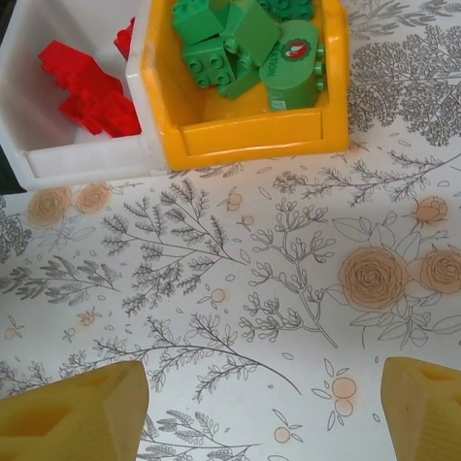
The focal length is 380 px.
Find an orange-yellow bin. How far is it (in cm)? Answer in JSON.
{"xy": [206, 130], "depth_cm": 24.2}
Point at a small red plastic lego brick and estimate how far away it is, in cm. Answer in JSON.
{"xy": [119, 46], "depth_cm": 30.2}
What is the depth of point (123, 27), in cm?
34.6
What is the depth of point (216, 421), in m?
0.22
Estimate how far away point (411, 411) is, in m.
0.08
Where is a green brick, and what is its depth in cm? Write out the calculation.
Location: (200, 19)
Endpoints: (172, 22), (226, 22)
Span in pixels = 226 − 172 = 54 px
Physical span ≈ 3.6 cm
Depth = focal length × physical span ÷ span in pixels = 380 × 3.6 ÷ 54 = 25.3 cm
